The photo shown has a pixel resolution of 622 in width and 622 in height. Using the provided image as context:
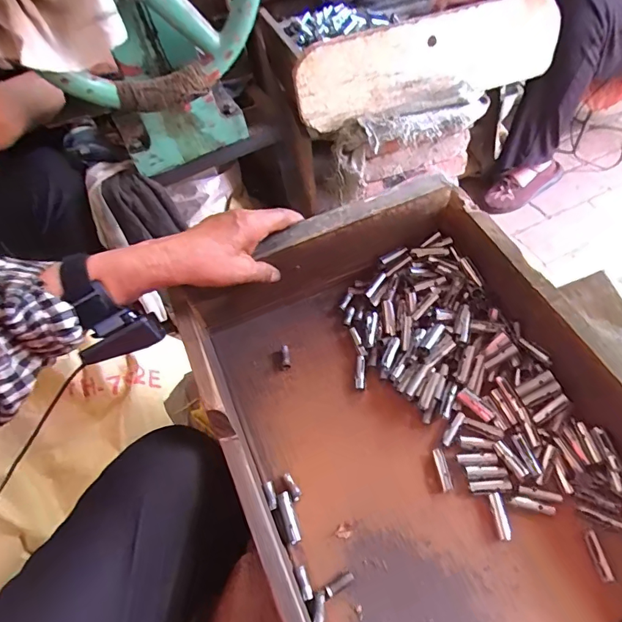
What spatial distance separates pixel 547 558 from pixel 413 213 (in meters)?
0.344

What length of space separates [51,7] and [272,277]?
1.538 ft

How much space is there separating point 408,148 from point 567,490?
674mm

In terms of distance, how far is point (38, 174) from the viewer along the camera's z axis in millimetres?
790

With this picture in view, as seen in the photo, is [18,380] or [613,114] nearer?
[18,380]

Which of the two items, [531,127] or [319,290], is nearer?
[319,290]

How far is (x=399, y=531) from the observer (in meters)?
0.392

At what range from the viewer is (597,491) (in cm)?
38.9

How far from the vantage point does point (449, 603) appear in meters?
0.362

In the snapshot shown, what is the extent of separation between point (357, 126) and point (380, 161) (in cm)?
8.2

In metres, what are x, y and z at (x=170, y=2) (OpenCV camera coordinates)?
(-0.193, -0.424, 0.619)

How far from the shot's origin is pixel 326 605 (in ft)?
1.211

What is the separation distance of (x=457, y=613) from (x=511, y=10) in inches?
36.03

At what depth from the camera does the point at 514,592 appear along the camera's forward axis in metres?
0.360

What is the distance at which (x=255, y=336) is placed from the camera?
509 millimetres

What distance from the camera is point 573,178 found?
1201 millimetres

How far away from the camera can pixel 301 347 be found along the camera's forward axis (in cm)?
49.4

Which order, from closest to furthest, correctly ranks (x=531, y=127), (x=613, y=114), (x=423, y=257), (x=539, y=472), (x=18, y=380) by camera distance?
(x=18, y=380), (x=539, y=472), (x=423, y=257), (x=531, y=127), (x=613, y=114)

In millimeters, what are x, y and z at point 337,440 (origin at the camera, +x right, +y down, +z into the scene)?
(27, 129, 445)

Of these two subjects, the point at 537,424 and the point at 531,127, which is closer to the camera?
the point at 537,424

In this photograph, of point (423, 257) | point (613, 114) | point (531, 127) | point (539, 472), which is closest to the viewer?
point (539, 472)

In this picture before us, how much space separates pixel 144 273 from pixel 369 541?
304 millimetres

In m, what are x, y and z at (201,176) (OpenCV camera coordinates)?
(-0.225, -0.276, 0.922)
